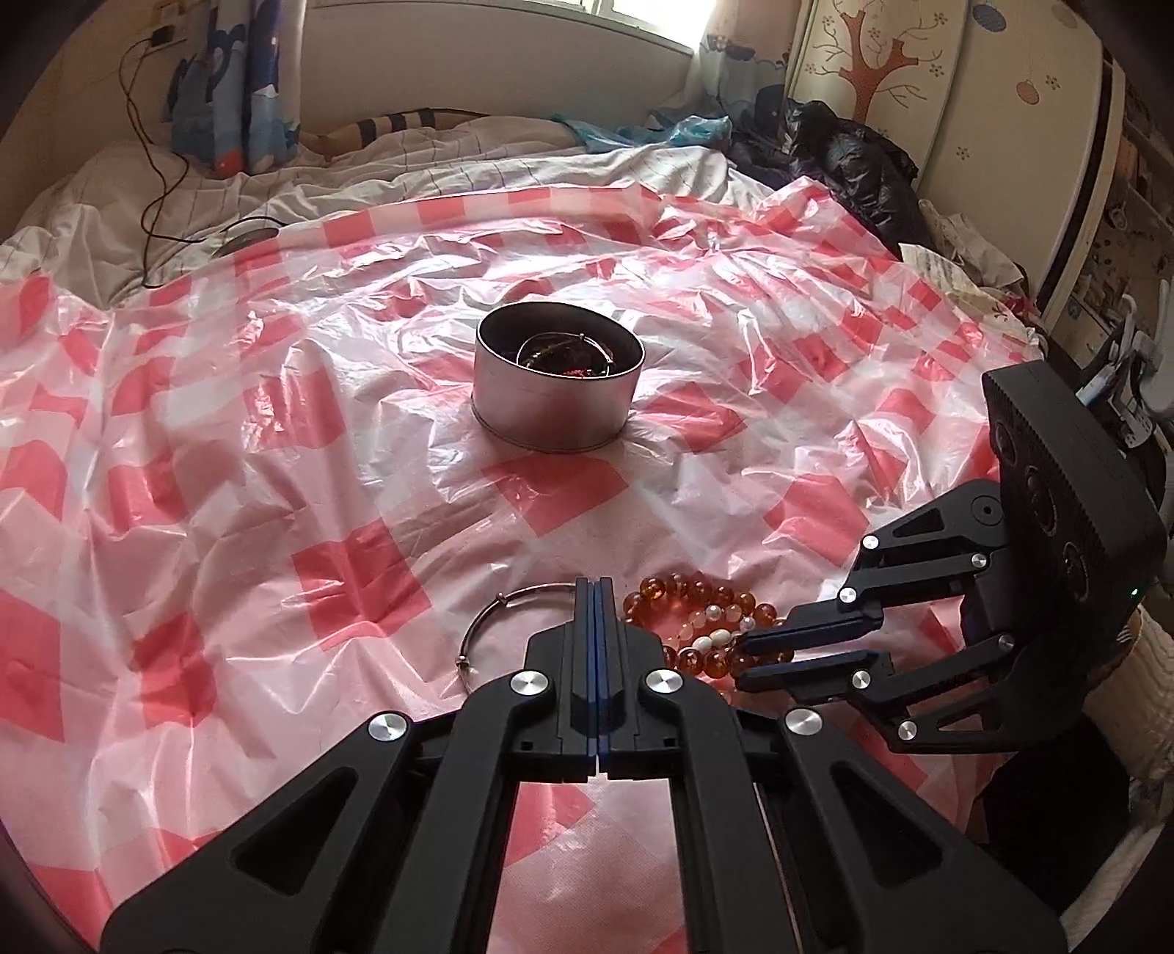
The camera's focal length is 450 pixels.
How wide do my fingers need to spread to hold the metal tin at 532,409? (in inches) Around 3.5 in, I'd say.
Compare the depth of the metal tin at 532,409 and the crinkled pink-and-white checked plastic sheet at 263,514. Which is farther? The metal tin, by depth.
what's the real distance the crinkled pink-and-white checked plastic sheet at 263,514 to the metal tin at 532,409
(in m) Just about 0.147 m.
